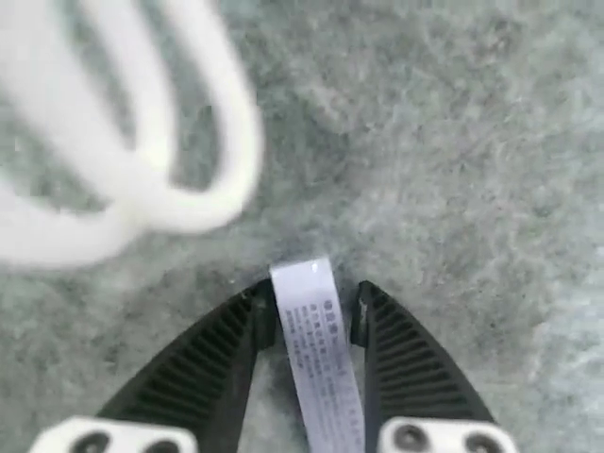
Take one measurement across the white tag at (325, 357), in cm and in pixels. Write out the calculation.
Actual size ≈ 1.5 cm
Opposite edges: (291, 365), (349, 353)
Size in the image = √((349 − 291)² + (365 − 353)²) = 59 px
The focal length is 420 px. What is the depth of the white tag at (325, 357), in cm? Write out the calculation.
Depth = focal length × actual size ÷ size in the image = 420 × 1.5 ÷ 59 = 10.7 cm
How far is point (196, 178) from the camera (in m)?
0.117
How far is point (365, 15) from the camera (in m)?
0.117
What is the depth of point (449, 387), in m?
0.088
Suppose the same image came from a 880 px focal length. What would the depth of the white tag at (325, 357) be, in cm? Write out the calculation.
Depth = focal length × actual size ÷ size in the image = 880 × 1.5 ÷ 59 = 22.4 cm
